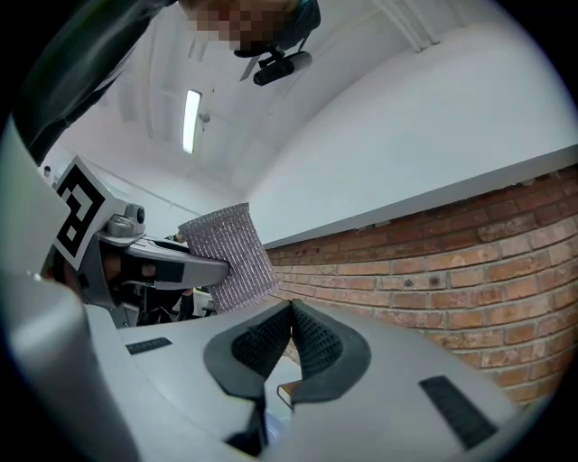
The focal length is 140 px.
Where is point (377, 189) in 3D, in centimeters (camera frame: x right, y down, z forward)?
(29.8, -14.7, 43.0)

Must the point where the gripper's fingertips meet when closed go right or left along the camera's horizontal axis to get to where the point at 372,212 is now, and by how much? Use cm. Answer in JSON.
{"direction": "right", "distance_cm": 28.3}

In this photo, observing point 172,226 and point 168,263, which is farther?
point 172,226

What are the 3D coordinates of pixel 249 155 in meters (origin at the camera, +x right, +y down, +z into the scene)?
(-0.785, -1.362, 2.213)

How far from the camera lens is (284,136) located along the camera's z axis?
5.996ft

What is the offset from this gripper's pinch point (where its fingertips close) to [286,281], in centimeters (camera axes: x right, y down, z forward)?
(-3.6, 28.4, 76.2)

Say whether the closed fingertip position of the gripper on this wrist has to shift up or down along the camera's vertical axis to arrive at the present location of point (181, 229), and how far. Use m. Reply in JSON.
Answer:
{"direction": "up", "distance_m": 0.055}

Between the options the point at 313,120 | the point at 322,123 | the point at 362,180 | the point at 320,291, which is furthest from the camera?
the point at 313,120

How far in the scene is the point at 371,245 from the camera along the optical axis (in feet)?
1.70

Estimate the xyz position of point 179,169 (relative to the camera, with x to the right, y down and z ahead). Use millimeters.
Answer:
(-2458, -1337, 2285)

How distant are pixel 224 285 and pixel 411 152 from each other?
0.64 m

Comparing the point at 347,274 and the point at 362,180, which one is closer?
the point at 362,180

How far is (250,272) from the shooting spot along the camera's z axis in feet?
0.54

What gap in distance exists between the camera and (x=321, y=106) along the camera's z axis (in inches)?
52.91

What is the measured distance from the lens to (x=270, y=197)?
1.38 meters

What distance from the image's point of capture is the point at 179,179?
2.28 metres

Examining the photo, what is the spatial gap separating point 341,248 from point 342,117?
98.2 centimetres

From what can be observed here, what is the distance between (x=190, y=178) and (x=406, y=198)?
347.9 cm

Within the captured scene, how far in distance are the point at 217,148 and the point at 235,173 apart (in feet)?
2.10

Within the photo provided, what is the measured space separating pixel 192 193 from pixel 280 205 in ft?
8.20

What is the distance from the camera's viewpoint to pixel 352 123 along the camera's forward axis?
70.0 cm

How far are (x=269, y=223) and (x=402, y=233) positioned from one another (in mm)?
913

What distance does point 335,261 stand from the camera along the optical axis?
2.091 feet

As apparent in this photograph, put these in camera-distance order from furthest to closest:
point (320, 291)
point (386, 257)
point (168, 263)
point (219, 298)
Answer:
point (320, 291) > point (386, 257) > point (219, 298) > point (168, 263)

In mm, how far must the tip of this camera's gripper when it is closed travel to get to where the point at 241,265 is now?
80

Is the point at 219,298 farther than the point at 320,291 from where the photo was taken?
No

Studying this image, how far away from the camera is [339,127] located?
32.05 inches
